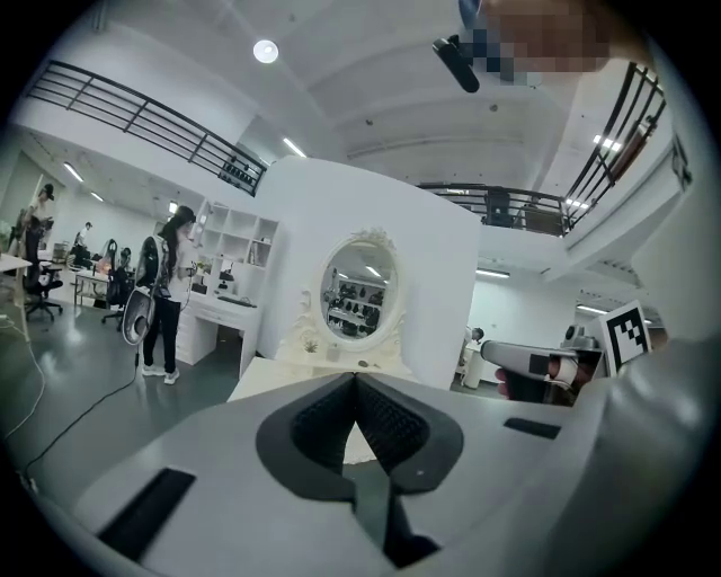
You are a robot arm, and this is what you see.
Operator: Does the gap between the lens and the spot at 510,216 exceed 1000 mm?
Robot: yep
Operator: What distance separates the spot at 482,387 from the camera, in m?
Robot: I'd estimate 2.741 m.
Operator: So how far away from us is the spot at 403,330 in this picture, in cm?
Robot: It's 123.1 cm away.
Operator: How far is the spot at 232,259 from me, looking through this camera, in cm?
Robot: The depth is 179.9 cm.
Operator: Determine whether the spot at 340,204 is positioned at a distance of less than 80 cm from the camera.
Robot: nope
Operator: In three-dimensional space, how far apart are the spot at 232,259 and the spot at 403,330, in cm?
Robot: 206.8 cm or so.
